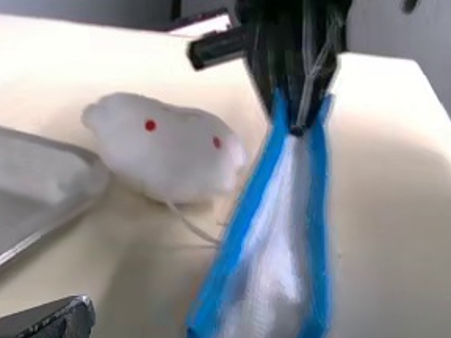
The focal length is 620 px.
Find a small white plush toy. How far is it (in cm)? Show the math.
Location: (160, 144)
Endpoints: (145, 195), (175, 104)
Size in pixels = √((175 − 145)² + (195 − 104)²) = 96 px
Actual size ≈ 4.9 cm
Distance from the camera = focal length × actual size ÷ size in pixels = 620 × 4.9 ÷ 96 = 31.6 cm
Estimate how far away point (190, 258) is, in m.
0.283
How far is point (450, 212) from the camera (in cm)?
35.3
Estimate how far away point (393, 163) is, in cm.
41.3
